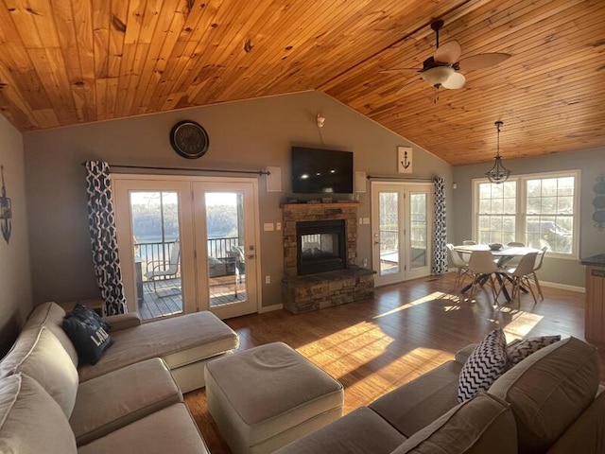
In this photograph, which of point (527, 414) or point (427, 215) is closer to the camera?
point (527, 414)

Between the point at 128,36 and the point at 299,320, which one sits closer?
the point at 128,36

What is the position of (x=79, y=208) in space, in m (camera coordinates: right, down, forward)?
(-2.53, -0.21, 3.68)

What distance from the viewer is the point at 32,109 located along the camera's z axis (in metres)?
2.79

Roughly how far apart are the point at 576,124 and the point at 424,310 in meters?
3.48

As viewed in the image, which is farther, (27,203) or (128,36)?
(27,203)

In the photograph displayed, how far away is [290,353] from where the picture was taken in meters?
2.42

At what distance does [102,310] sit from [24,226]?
1.14m

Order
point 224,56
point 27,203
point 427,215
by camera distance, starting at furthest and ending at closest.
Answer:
1. point 427,215
2. point 27,203
3. point 224,56

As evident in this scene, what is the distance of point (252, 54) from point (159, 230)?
2.45m

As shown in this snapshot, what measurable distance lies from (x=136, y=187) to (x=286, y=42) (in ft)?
8.11

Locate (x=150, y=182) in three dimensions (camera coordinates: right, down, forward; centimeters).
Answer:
(-190, -56, 405)

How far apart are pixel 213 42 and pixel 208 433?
288 cm

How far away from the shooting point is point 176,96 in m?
3.62

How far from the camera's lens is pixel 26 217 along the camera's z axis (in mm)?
3369

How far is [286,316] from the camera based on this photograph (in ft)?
15.6

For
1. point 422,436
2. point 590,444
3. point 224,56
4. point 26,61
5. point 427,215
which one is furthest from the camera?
point 427,215

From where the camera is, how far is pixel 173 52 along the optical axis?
244 centimetres

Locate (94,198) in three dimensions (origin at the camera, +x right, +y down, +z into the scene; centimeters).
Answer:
(-231, -32, 359)

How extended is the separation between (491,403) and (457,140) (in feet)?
19.1

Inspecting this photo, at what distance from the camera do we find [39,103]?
2693mm

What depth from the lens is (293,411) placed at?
73.0 inches

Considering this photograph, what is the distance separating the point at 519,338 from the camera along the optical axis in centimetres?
374
